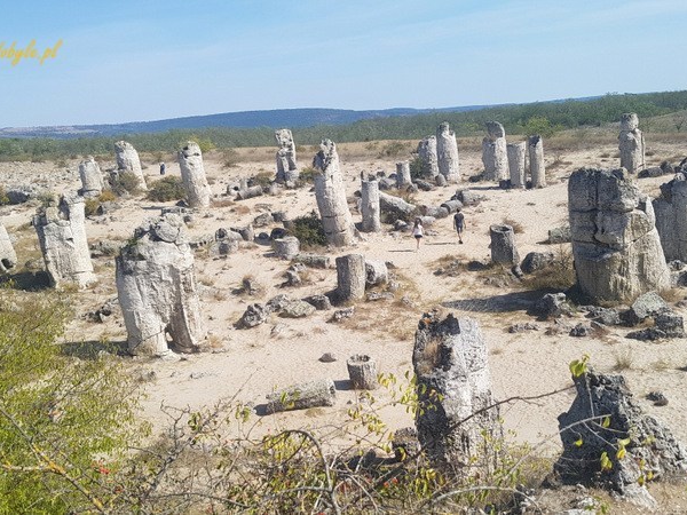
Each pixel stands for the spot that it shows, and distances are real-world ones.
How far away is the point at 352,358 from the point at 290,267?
7347 mm

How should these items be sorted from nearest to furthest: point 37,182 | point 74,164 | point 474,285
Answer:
point 474,285 < point 37,182 < point 74,164

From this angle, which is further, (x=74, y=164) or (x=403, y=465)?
(x=74, y=164)

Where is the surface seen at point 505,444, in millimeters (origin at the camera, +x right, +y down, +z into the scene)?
(1828, 2111, 6976)

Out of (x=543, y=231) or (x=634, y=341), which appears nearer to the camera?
(x=634, y=341)

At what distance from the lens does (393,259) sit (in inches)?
744

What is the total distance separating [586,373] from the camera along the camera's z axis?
696 centimetres

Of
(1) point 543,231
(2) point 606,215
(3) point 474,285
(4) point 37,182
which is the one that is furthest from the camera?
(4) point 37,182

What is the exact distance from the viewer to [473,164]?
123 feet

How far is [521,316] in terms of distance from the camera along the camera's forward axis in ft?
44.6

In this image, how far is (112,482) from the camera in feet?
16.9

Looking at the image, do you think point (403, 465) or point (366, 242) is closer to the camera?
point (403, 465)

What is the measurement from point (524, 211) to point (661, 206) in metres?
8.33

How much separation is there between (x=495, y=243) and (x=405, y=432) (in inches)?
374

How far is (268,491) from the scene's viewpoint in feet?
15.1

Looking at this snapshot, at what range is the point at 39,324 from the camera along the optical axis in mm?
8580

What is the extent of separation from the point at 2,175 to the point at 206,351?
3730 cm

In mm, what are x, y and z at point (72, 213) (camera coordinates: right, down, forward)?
(-7515, -1228, 17958)

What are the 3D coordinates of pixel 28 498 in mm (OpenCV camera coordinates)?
(-2528, 1937, 5206)

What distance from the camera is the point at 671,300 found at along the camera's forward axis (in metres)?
13.3

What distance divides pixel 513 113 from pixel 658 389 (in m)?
68.3

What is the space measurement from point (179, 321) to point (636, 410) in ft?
29.9

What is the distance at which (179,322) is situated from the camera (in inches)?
509
